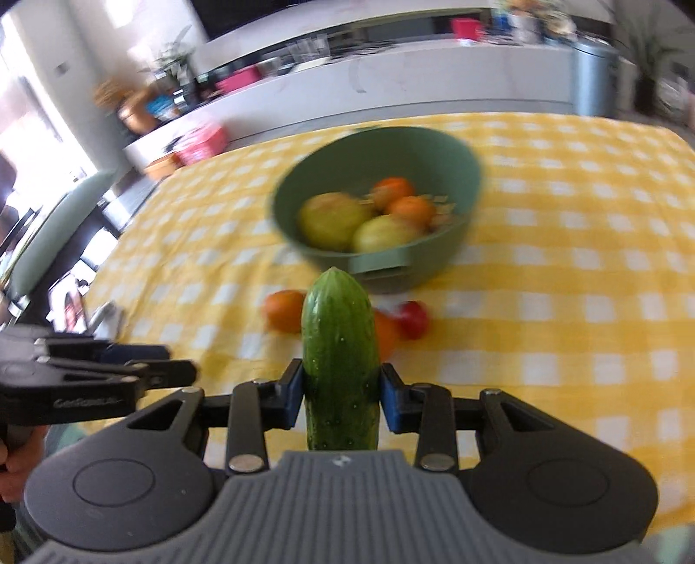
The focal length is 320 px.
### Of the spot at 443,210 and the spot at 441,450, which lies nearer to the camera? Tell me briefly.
The spot at 441,450, by the look of it.

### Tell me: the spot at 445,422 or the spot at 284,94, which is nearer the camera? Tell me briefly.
the spot at 445,422

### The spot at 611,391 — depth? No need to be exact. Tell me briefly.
7 in.

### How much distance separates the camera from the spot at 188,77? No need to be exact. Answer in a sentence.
It's about 66 in away.

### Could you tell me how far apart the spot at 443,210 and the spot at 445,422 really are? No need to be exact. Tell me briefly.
About 12 in, straight-line.

